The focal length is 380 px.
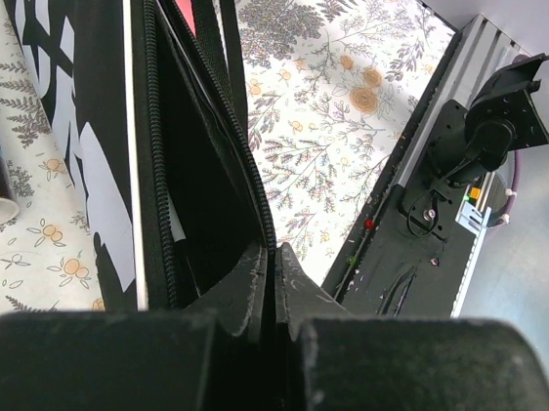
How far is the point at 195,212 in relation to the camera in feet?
0.55

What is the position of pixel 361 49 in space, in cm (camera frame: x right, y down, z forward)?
(11.7, -21.0, 50.7)

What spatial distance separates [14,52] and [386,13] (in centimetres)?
47.2

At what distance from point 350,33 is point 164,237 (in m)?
0.47

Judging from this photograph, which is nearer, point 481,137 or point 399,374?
point 399,374

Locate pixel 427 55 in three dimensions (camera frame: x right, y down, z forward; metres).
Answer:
(0.222, -0.218, 0.546)

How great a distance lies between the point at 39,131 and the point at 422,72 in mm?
477

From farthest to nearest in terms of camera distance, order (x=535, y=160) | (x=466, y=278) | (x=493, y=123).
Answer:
(x=535, y=160) > (x=466, y=278) > (x=493, y=123)

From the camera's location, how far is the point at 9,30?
36.2 cm

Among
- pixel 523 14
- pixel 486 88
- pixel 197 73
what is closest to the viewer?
pixel 197 73

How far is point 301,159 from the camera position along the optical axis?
42.1cm

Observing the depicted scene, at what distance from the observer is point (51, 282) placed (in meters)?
0.31

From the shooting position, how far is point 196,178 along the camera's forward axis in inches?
6.33

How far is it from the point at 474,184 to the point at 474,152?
113 mm

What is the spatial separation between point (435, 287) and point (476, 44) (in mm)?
408

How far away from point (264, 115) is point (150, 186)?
311mm

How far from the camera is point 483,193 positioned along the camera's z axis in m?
0.49

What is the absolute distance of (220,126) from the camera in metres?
0.15

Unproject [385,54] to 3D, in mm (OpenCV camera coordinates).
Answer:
(152, -208, 518)

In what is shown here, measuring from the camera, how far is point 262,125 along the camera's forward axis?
419 millimetres

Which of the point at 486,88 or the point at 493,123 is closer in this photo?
the point at 493,123

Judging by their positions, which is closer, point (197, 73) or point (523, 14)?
point (197, 73)

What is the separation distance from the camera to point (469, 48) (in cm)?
58.1
